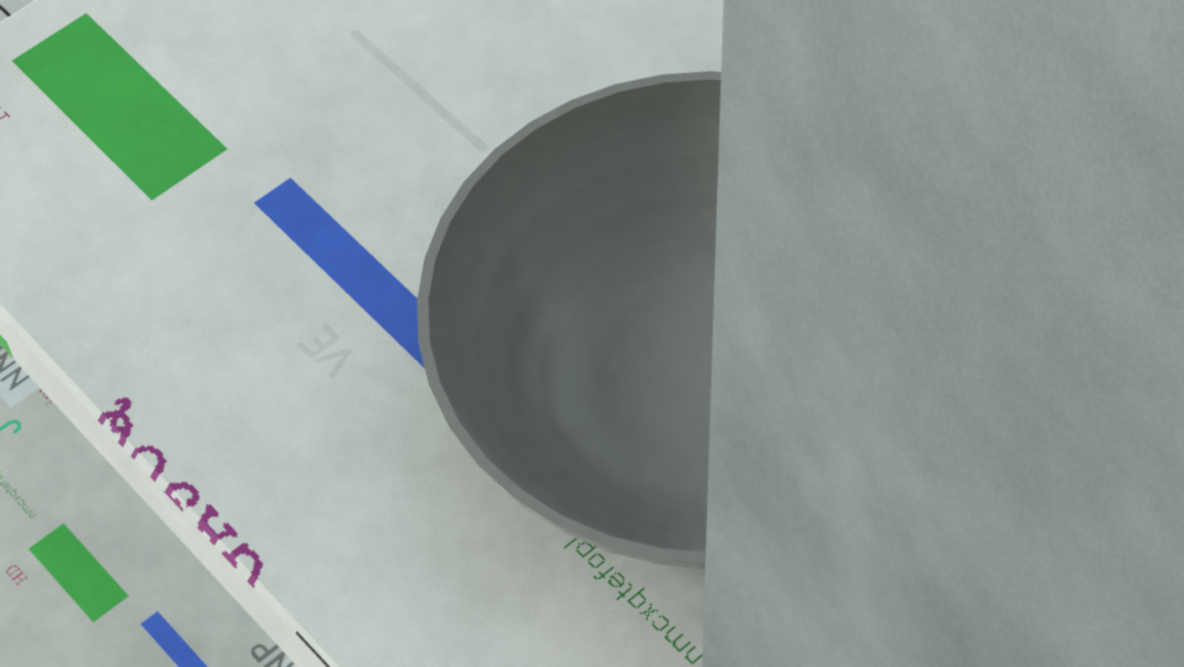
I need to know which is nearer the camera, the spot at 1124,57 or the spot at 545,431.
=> spot at 1124,57
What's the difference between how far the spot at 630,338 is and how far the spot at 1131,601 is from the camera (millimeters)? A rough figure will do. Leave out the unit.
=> 320
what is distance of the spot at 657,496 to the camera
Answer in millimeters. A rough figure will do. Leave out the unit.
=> 676
